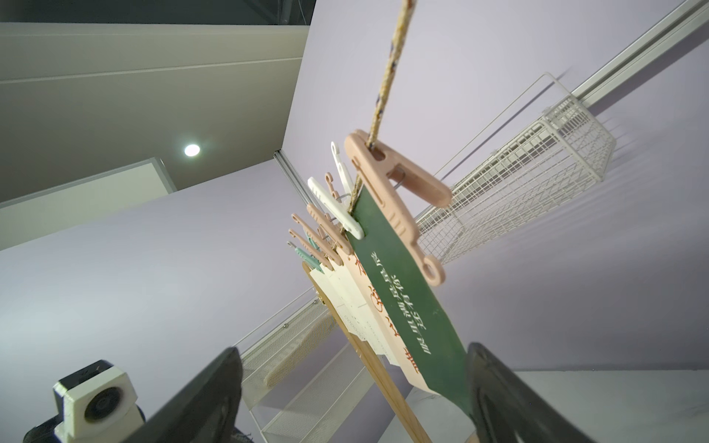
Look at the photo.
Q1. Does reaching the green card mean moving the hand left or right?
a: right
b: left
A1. a

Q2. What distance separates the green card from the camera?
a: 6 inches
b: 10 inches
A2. a

